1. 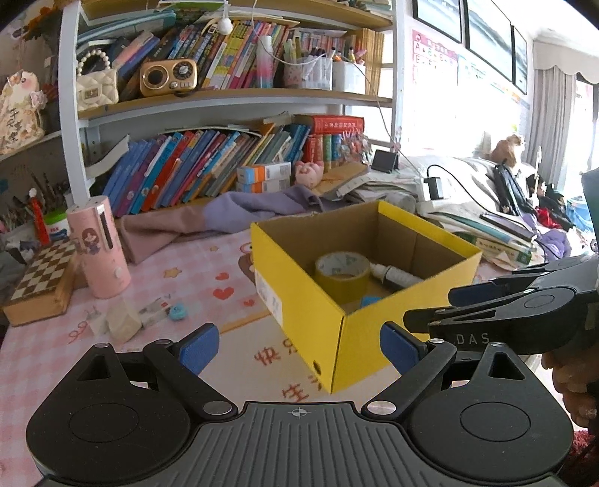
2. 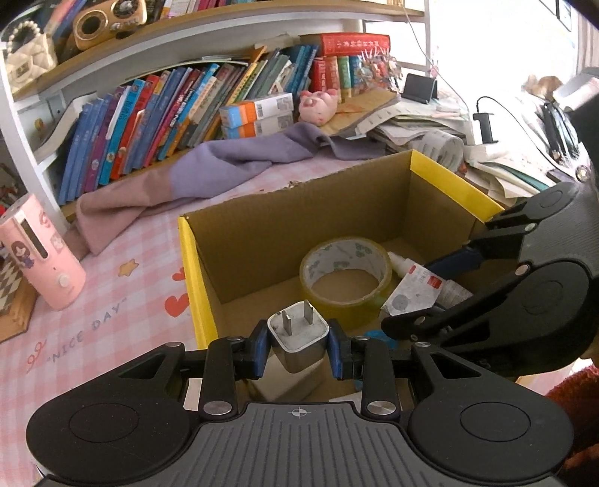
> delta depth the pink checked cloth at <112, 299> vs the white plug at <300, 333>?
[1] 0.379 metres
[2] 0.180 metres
[2]
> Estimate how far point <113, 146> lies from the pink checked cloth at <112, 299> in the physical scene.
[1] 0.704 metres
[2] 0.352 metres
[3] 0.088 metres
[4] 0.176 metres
[2]
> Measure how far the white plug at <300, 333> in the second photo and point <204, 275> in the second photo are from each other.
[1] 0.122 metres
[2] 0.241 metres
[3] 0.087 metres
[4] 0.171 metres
[1]
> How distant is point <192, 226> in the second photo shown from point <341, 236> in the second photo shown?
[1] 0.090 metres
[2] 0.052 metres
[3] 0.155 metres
[3]
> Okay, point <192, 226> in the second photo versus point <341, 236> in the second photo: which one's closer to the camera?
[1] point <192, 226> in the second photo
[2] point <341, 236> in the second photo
[1]
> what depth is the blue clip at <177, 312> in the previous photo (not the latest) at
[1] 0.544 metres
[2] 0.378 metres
[2]
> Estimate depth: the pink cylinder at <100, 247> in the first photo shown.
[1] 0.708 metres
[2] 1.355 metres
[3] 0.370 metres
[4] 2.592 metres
[3]
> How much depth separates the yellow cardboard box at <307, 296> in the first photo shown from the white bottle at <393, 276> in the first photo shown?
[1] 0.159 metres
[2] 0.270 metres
[1]
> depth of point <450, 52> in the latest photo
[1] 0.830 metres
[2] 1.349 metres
[1]
